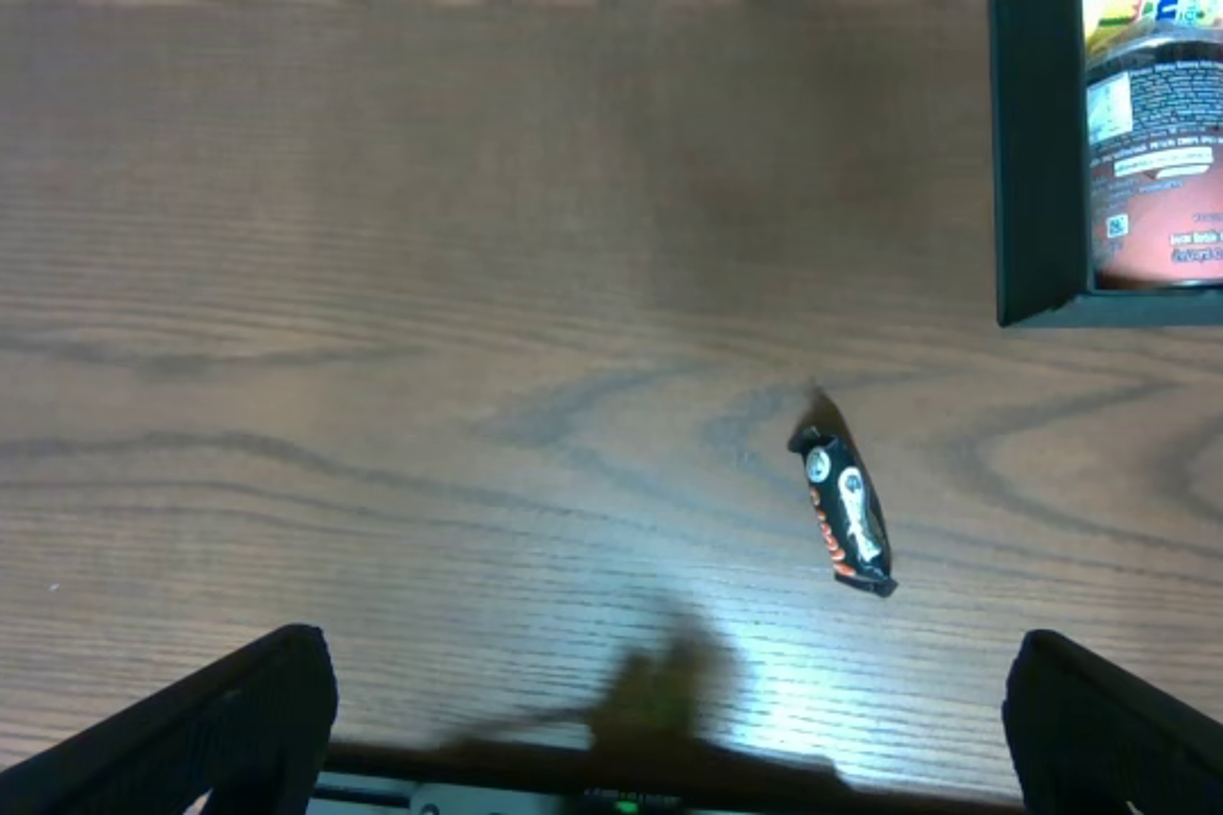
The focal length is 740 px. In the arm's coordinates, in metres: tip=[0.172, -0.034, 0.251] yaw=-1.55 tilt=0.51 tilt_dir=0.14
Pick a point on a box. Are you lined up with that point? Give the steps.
Box: at (1052, 241)
Where the gripper would land: (695, 506)
Offset right in the picture ~ 0.140 m
Offset up in the picture ~ 0.111 m
Picture right, in the arm's axes = (cos(yaw), sin(yaw)) = (cos(-1.55), sin(-1.55)) = (0.021, -1.000)
Picture up, in the arm's axes = (-sin(yaw), cos(yaw)) = (1.000, 0.021)
Move = offset right * picture right + offset up * picture up = 0.140 * (0.021, -1.000) + 0.111 * (1.000, 0.021) = (0.114, -0.138) m
New position = tip + move = (0.172, -0.034) + (0.114, -0.138) = (0.286, -0.172) m
Length of the move = sqrt(0.114**2 + (-0.138)**2) = 0.179 m
Lined up (within 0.02 m)? 0.179 >= 0.02, so no
